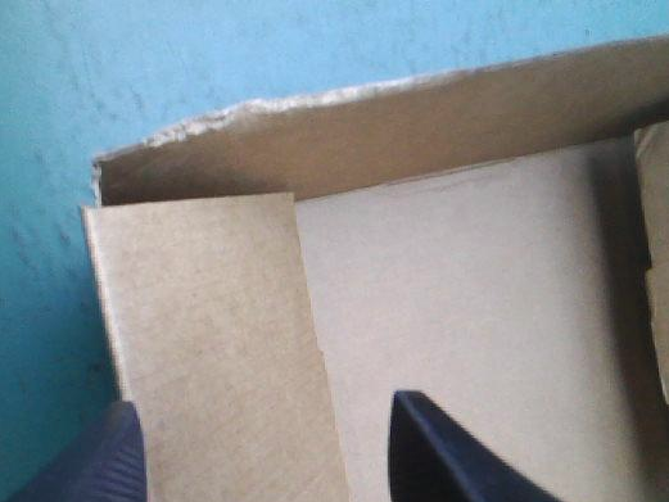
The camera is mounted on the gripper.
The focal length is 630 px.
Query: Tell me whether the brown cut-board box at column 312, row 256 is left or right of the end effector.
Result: Right.
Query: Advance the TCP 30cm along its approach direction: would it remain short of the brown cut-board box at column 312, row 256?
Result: No.
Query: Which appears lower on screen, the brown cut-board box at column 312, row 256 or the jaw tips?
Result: The jaw tips.
